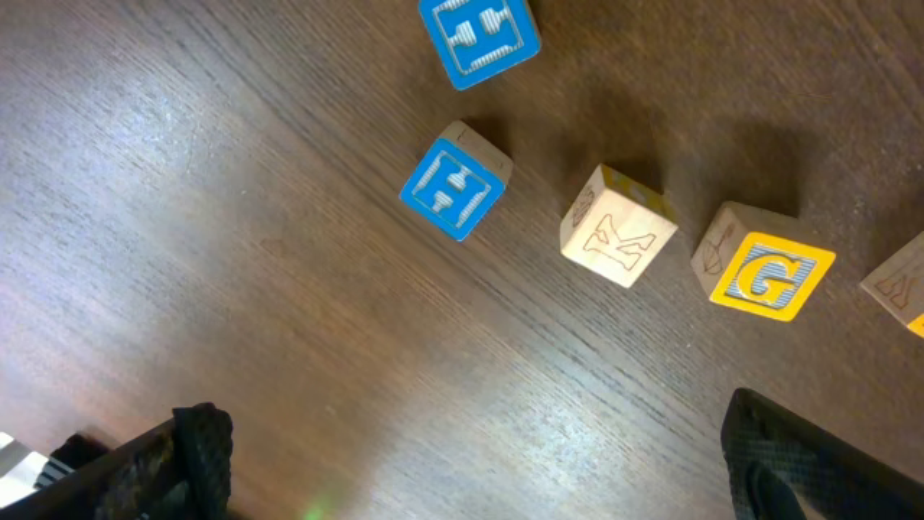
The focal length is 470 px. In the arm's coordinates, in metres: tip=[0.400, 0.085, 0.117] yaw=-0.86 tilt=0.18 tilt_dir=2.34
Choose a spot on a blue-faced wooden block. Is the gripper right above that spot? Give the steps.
Blue-faced wooden block: pixel (456, 185)
Spot straight below the gripper: (512, 212)
Offset right in the picture ≈ -0.018 m
Offset up in the picture ≈ 0.021 m
Picture right, in the arm's axes = (cos(yaw), sin(yaw)) = (cos(-0.86), sin(-0.86)) = (0.652, -0.758)
Picture up, in the arm's axes = (-sin(yaw), cos(yaw)) = (0.758, 0.652)
Move = offset right × picture right + offset up × picture up = -0.018 × (0.652, -0.758) + 0.021 × (0.758, 0.652) = (0.004, 0.027) m
New position = tip + move = (0.400, 0.085) + (0.004, 0.027) = (0.404, 0.112) m
Length of the move = √(0.004² + 0.027²) = 0.027 m
Lined up (within 0.02 m)? 0.027 ≥ 0.02, so no
